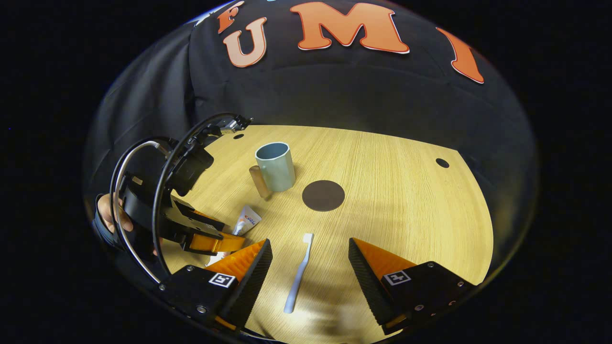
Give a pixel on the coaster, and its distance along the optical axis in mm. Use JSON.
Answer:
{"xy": [323, 195], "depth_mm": 298}

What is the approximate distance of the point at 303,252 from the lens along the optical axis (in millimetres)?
209

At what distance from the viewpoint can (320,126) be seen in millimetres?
595

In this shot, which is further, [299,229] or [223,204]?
[223,204]

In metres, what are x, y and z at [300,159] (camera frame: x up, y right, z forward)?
(0.053, -0.021, 0.409)

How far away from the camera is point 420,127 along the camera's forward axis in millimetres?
397

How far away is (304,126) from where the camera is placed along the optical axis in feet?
2.014

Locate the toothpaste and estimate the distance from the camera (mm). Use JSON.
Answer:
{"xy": [246, 220], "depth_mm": 246}

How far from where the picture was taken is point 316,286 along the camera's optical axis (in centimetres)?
16.1

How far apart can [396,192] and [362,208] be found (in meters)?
0.093

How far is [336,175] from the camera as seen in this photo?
34.5cm

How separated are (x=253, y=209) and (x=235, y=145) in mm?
378

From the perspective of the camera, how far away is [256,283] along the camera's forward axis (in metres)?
0.082

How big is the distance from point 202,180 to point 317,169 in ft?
1.107

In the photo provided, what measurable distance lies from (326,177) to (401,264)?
274 mm

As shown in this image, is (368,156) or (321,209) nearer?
(321,209)

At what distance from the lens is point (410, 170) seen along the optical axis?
0.329 meters

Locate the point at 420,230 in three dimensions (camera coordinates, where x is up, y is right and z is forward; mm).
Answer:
(-108, 202, 203)

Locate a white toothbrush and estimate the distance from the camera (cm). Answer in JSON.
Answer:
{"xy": [299, 272], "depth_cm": 17.9}

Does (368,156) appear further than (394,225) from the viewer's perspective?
Yes

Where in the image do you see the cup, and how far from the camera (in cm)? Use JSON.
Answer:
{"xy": [274, 166], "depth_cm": 27.4}
